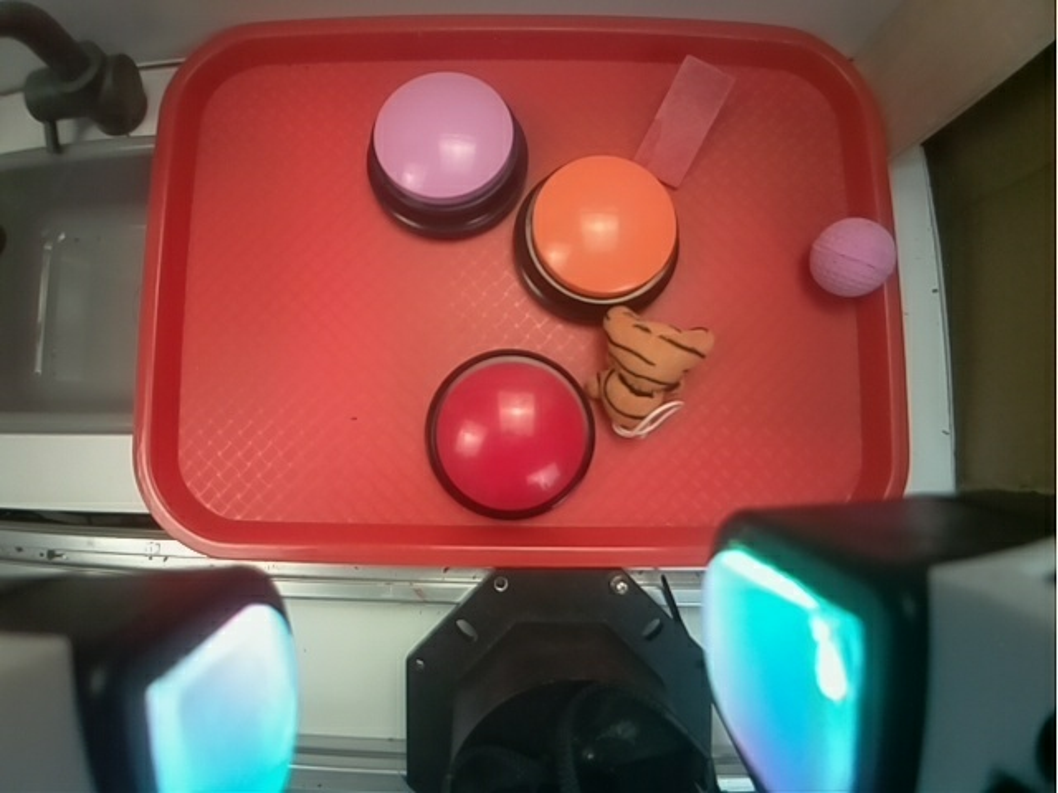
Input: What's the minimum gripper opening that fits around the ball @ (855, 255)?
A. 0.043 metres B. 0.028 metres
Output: A. 0.043 metres
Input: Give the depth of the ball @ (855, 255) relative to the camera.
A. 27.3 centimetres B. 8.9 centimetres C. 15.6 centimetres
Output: A. 27.3 centimetres
